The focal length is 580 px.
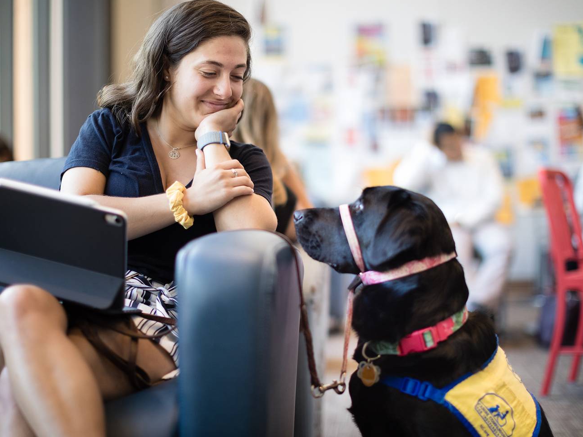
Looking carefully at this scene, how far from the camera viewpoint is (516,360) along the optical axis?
293 centimetres

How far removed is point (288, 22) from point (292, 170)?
3.31 meters

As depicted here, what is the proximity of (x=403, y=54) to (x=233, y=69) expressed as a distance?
414 cm

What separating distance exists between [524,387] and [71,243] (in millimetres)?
859

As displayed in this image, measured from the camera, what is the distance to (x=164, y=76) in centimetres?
136

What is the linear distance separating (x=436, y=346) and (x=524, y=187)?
4.41 meters

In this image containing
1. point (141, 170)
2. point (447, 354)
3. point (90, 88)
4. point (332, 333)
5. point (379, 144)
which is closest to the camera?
point (447, 354)

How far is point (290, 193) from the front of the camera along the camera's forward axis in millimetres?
2015

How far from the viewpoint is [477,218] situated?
345 centimetres

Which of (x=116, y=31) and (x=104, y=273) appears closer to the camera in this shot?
(x=104, y=273)

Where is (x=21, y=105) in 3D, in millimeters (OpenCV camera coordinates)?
(-1845, -771, 4005)

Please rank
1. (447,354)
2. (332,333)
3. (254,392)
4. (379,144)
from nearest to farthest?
(254,392)
(447,354)
(332,333)
(379,144)

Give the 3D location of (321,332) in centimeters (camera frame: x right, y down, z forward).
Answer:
(10, 36, 184)

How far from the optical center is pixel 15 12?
3832 millimetres

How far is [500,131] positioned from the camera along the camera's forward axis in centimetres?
509

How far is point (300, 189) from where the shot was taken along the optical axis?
2223mm

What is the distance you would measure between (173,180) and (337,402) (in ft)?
4.57

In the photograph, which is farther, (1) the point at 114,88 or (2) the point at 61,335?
(1) the point at 114,88

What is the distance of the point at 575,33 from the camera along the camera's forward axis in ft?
16.6

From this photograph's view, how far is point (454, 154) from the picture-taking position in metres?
3.56

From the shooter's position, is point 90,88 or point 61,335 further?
point 90,88

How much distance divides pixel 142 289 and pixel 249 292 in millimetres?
386

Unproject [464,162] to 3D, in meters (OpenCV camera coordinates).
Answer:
(1.09, -0.35, 3.61)
